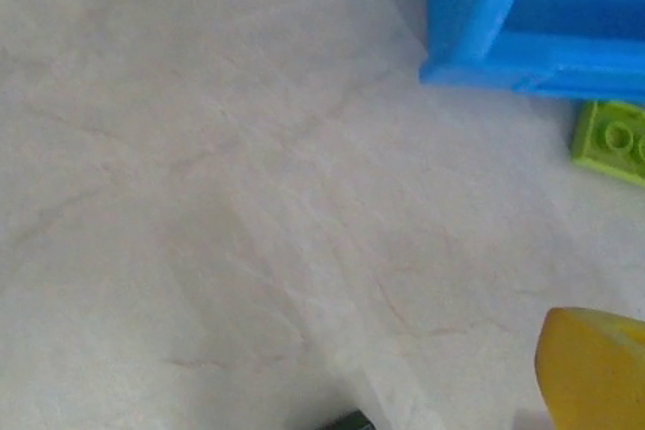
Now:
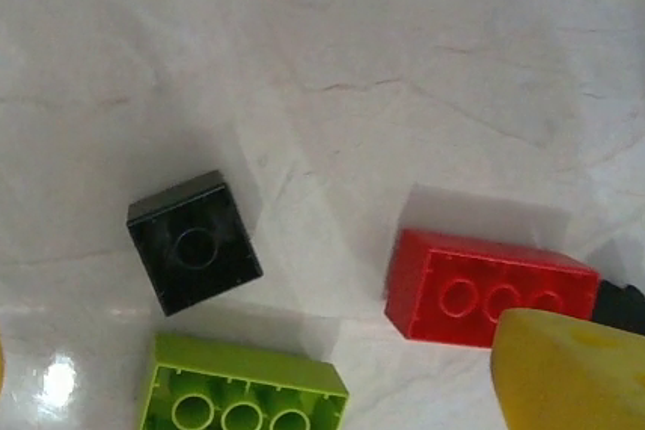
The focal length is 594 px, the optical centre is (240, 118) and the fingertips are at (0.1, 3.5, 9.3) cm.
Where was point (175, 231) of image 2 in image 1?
out of view
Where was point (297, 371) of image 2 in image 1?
out of view
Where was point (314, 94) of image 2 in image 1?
[423, 339]
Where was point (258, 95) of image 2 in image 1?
[380, 344]
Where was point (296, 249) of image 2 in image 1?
out of view
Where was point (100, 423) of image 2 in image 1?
out of view
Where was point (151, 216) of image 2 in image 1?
out of view
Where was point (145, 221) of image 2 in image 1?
out of view
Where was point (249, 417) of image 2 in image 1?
out of view
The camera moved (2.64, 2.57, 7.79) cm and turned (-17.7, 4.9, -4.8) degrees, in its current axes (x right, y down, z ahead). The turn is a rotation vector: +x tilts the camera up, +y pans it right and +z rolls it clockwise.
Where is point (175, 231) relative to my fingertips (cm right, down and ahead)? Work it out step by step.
Match in image 1: out of view, so can't triangulate
Estimated depth ≈ 17.6 cm
Right of the camera = (x − centre x) × depth / focal length = (175 − 240) × 17.6 / 594 = -1.9 cm
Down from the camera = (y − centre y) × depth / focal length = (231 − 118) × 17.6 / 594 = 3.3 cm
From the fingertips = (right, down, depth) − fingertips = (-1.9, 3.3, 17.6) − (0.1, 3.5, 9.3) = (-2.0, -0.2, 8.3) cm
If I closed now, would that point be between the fingertips? no
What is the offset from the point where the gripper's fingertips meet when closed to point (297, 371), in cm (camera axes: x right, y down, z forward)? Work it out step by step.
Match in image 1: out of view, so can't triangulate
Estimated depth ≈ 19.4 cm
Right of the camera = (x − centre x) × depth / focal length = (297 − 240) × 19.4 / 594 = 1.9 cm
Down from the camera = (y − centre y) × depth / focal length = (371 − 118) × 19.4 / 594 = 8.3 cm
From the fingertips = (right, down, depth) − fingertips = (1.9, 8.3, 19.4) − (0.1, 3.5, 9.3) = (1.8, 4.8, 10.1) cm
If I closed now, would that point be between the fingertips? no
